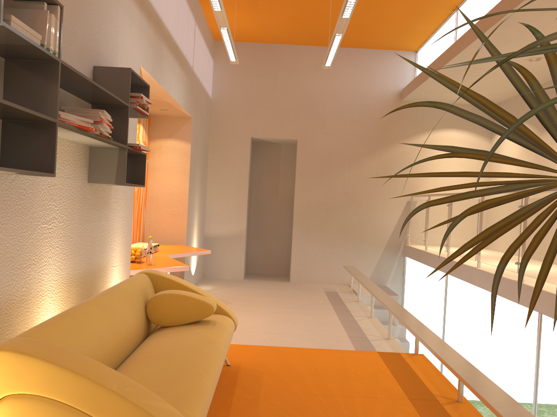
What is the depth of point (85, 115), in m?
2.79
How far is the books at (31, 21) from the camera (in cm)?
207.1
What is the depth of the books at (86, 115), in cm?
280.7
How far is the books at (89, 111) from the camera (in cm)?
280.9
